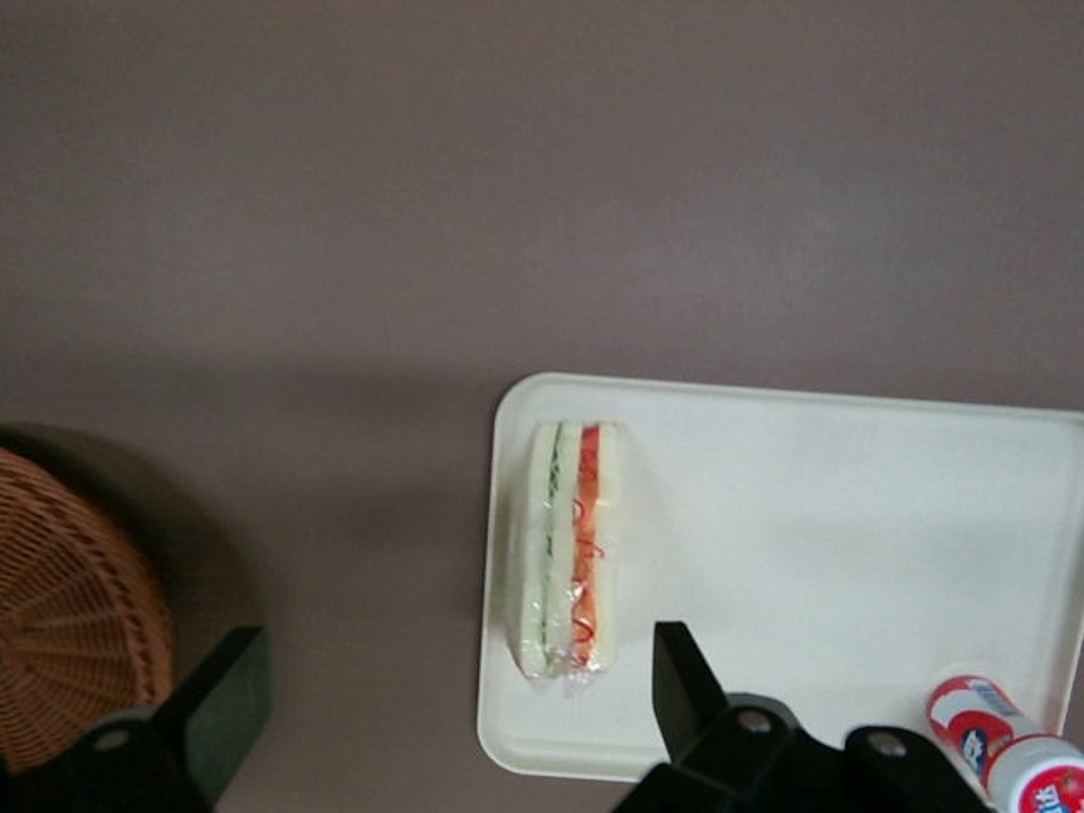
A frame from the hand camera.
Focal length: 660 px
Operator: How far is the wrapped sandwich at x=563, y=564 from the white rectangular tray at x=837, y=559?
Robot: 186 millimeters.
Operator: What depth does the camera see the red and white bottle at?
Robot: 348 millimeters.
